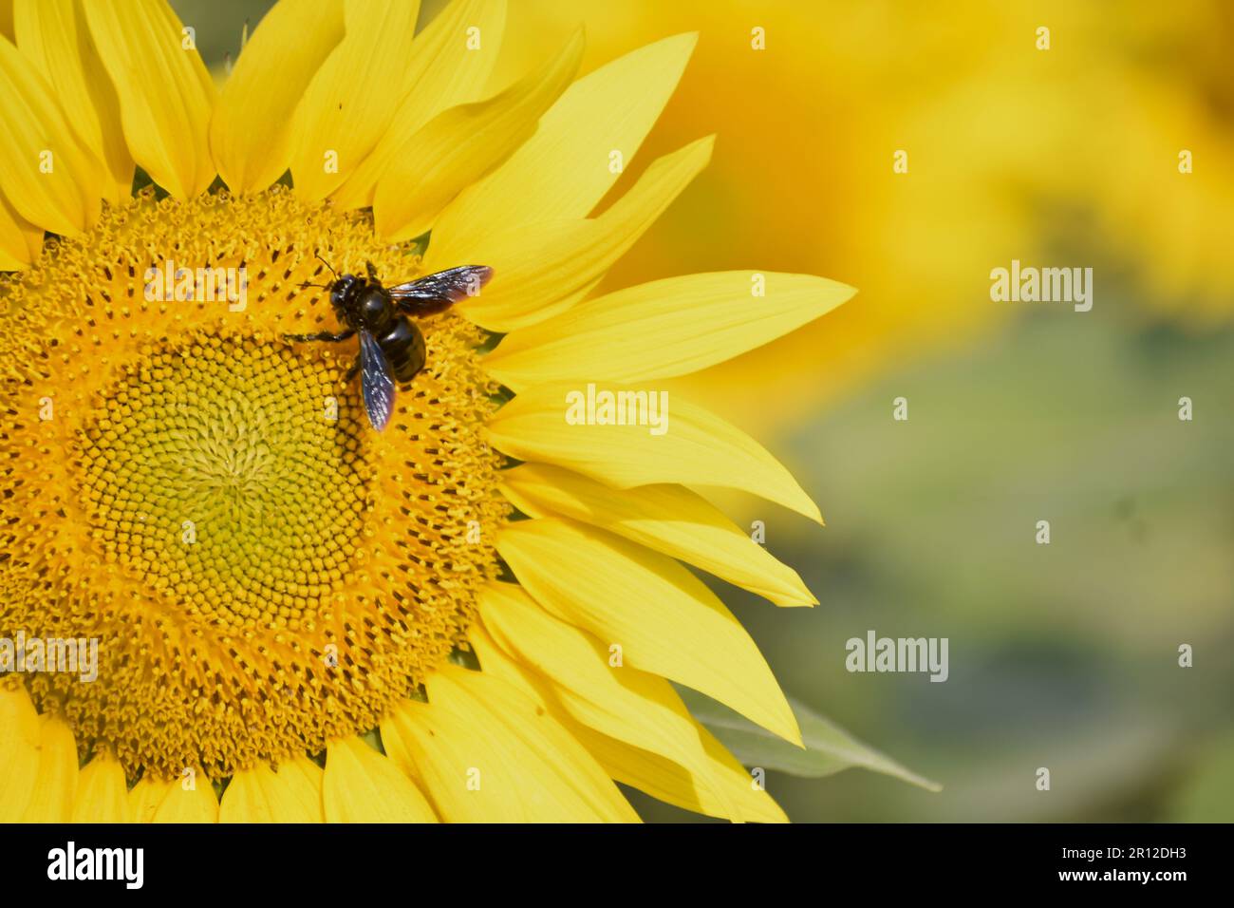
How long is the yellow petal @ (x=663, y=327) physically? The longest visible dimension of the yellow petal @ (x=663, y=327) is 6.4 cm.
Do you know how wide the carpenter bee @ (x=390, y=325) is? The carpenter bee @ (x=390, y=325) has a width of 2.6 cm.
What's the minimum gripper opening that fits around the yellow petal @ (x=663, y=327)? The true width of the yellow petal @ (x=663, y=327) is 1.6 cm.
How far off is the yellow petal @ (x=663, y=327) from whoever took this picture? The image puts the yellow petal @ (x=663, y=327) at a depth of 33.2 cm.
